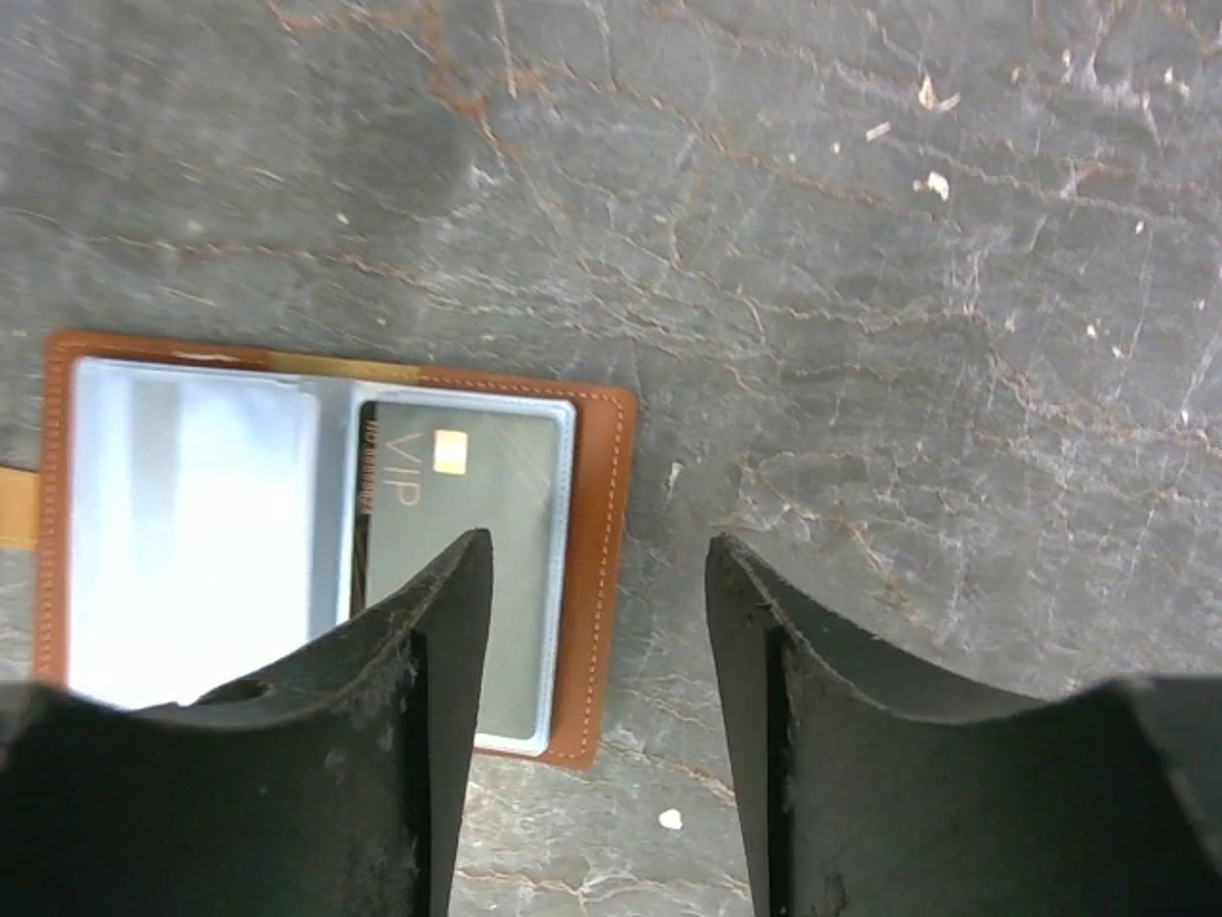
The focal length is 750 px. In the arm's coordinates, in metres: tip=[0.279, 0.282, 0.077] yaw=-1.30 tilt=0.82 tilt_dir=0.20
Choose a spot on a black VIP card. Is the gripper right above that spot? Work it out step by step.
Black VIP card: at (443, 469)
Going straight down, the gripper lands at: (581, 508)
Gap right in the image ≈ -0.037 m
Gap up in the image ≈ 0.012 m
Image right, in the arm's axes = (cos(yaw), sin(yaw)) = (cos(-1.30), sin(-1.30)) = (0.267, -0.964)
Image up, in the arm's axes = (-sin(yaw), cos(yaw)) = (0.964, 0.267)
Move = gap right × image right + gap up × image up = -0.037 × (0.267, -0.964) + 0.012 × (0.964, 0.267) = (0.002, 0.039) m
Goal = tip + move = (0.279, 0.282) + (0.002, 0.039) = (0.281, 0.321) m
Distance to move = √(0.002² + 0.039²) = 0.039 m
Lined up (within 0.02 m)? 0.039 ≥ 0.02, so no
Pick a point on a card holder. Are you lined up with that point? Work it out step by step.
Card holder: at (604, 409)
Going straight down, the gripper lands at: (581, 508)
Gap right in the image ≈ 0.007 m
Gap up in the image ≈ 0.028 m
Image right, in the arm's axes = (cos(yaw), sin(yaw)) = (cos(-1.30), sin(-1.30)) = (0.267, -0.964)
Image up, in the arm's axes = (-sin(yaw), cos(yaw)) = (0.964, 0.267)
Move = gap right × image right + gap up × image up = 0.007 × (0.267, -0.964) + 0.028 × (0.964, 0.267) = (0.029, 0.001) m
Goal = tip + move = (0.279, 0.282) + (0.029, 0.001) = (0.308, 0.283) m
Distance to move = √(0.029² + 0.001²) = 0.029 m
Lined up (within 0.02 m)? 0.029 ≥ 0.02, so no
